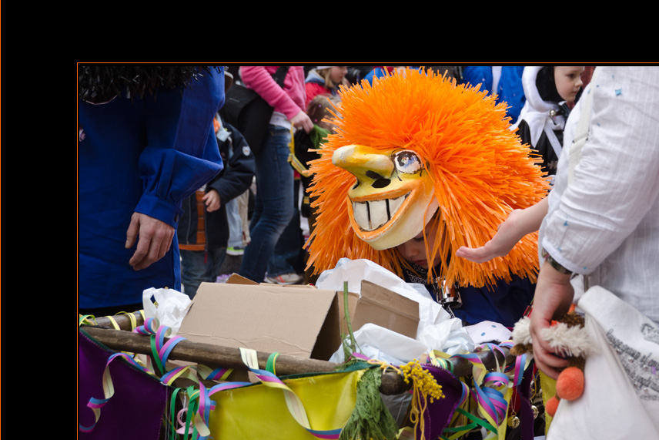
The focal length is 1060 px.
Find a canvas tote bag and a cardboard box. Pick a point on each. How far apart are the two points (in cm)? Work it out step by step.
Canvas tote bag: pixel (627, 409), depth: about 190.4 cm
Cardboard box: pixel (292, 315), depth: about 250.6 cm
Gap in the image plane: about 67.2 cm
Depth gap = 250.6 - 190.4 = 60.2 cm
Distance = sqrt(gap in the image plane^2 + depth gap^2) = sqrt(67.2^2 + 60.2^2) = 90.2 cm
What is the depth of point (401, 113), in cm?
284.7
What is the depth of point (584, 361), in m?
1.965
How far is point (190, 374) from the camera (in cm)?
240.9
